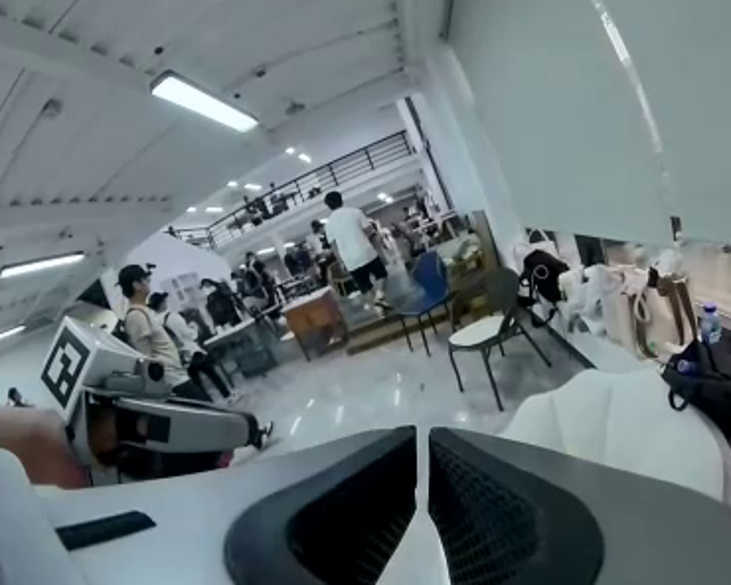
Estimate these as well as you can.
Which has the lower depth value, point (496, 285) or point (346, 338)?
Point (496, 285)
Depth reading at point (224, 174)?
3.35 m
depth of point (220, 157)
3.13 m
Any idea how far point (566, 54) is from point (346, 338)?
3.12 m
Is point (566, 54) set back farther from the camera than point (366, 36)? (Y/N)
N
How far apart are point (224, 174) and point (496, 285) in real space, point to point?
3.32 m
What's the depth of point (585, 291) in this frame?
1.04 m
